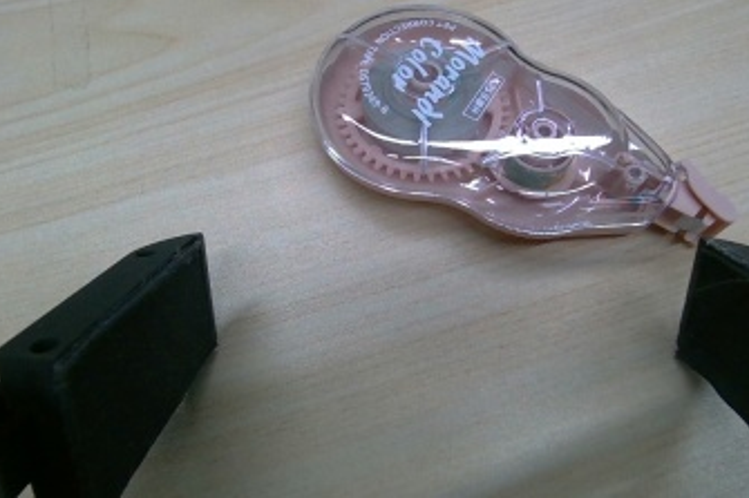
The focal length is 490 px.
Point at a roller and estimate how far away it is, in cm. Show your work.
Position in the image: (488, 119)
Edge pixels: (316, 69), (725, 198)
Size in the image = √((725 - 316)² + (198 - 69)²) = 429 px
Real size ≈ 9.3 cm
Distance from the camera = focal length × real size / size in the image = 490 × 9.3 / 429 = 10.6 cm
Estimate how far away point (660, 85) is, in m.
0.129
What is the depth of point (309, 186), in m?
0.116
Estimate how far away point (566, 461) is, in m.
0.090
